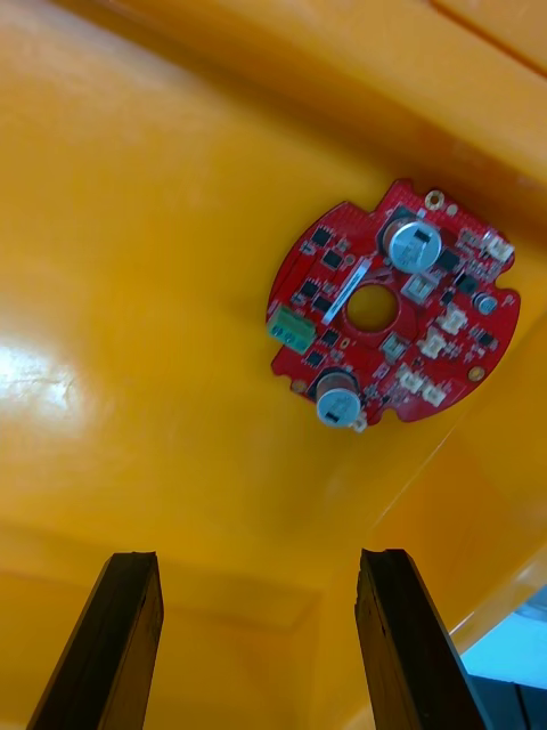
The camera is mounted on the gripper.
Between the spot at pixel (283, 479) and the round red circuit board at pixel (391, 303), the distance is 101 millimeters.
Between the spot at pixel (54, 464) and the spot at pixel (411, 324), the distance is 168 millimeters.
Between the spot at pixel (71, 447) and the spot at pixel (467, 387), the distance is 172 millimeters.
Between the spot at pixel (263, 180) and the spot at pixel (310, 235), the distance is 24 millimeters.
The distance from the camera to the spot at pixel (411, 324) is 167 millimeters.
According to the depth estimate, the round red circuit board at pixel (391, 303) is 168 millimeters from the camera.
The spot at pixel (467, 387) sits 176 millimeters from the camera.
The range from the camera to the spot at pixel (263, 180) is 150 millimeters.
